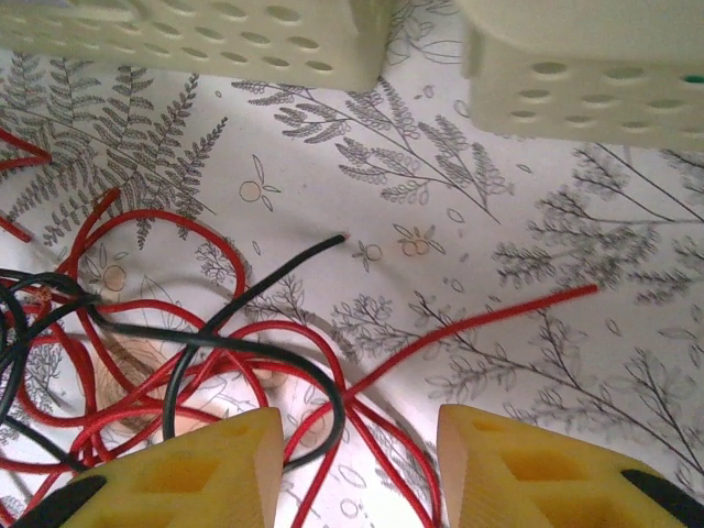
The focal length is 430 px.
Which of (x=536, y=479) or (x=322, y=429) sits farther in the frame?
(x=322, y=429)

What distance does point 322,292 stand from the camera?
0.505ft

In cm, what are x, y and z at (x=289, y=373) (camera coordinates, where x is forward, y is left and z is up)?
(14.7, 2.2, -3.8)

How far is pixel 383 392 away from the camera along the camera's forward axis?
14.8cm

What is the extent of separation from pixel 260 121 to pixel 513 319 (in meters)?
0.115

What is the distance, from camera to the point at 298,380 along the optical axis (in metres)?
0.154

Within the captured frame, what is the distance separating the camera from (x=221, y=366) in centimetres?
15.7

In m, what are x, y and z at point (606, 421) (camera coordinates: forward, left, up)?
(0.134, -0.079, -0.050)

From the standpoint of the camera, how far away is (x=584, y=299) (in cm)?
13.7

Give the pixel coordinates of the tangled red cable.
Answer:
(468, 323)

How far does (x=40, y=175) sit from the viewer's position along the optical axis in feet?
0.590

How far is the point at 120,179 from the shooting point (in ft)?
0.564

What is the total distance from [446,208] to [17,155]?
18.2 centimetres

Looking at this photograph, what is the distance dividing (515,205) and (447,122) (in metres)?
0.037

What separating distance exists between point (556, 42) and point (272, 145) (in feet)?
0.377

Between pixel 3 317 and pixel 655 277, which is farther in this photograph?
pixel 3 317

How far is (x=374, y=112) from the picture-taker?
0.152 meters

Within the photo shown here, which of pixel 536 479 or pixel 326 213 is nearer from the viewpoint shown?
pixel 536 479
